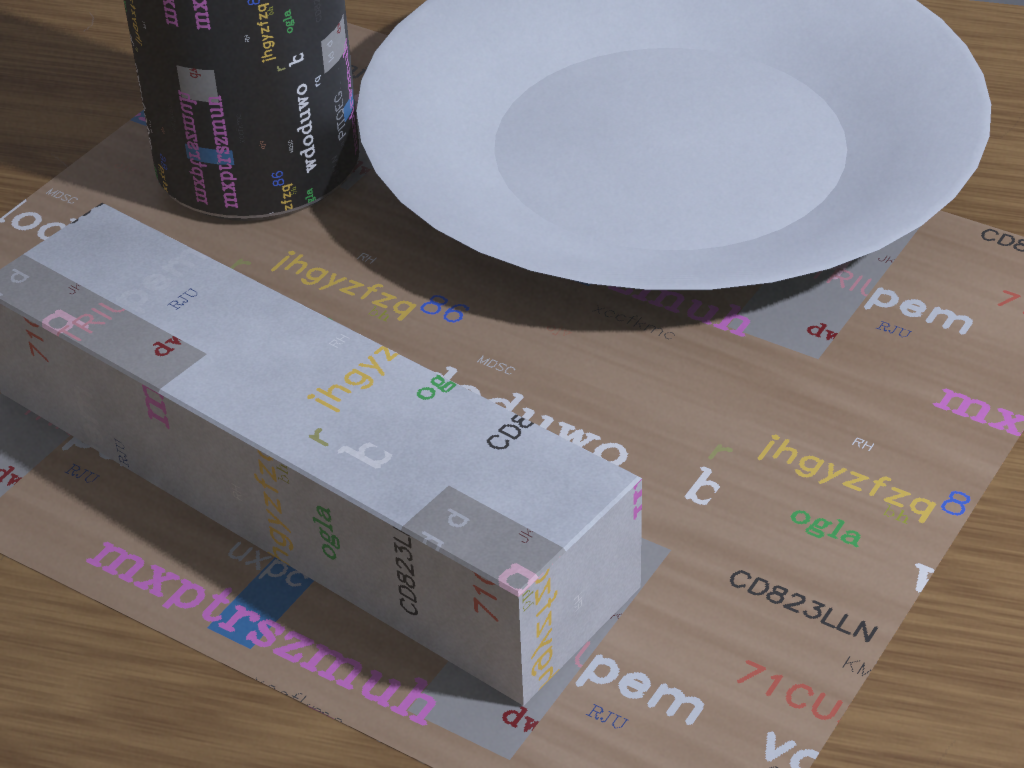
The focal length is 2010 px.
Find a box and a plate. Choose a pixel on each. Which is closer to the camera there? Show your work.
Box: at (324, 448), depth ≈ 49.2 cm
Plate: at (674, 132), depth ≈ 65.1 cm
Compare the depths: 49.2 < 65.1
Closer to the camera: box
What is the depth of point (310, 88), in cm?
60.4
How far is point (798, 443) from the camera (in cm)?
54.6
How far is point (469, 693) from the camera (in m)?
0.484
